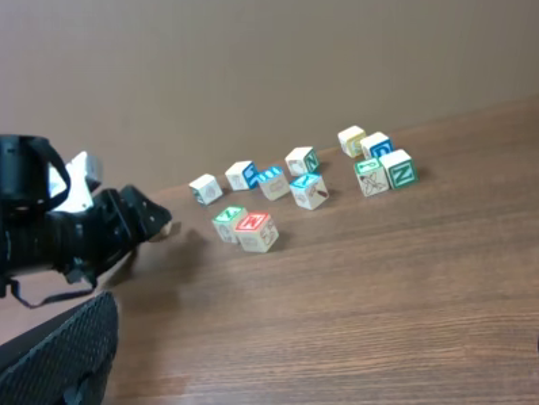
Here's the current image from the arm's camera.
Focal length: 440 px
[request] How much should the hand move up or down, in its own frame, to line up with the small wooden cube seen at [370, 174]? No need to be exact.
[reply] 14 centimeters down
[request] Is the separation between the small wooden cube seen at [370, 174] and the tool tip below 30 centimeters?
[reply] no
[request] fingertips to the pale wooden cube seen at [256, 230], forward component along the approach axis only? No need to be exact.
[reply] 31 centimeters
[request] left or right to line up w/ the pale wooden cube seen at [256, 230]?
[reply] left
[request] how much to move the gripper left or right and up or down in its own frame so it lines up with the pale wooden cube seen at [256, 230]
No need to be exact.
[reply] 8 centimeters left / 18 centimeters down
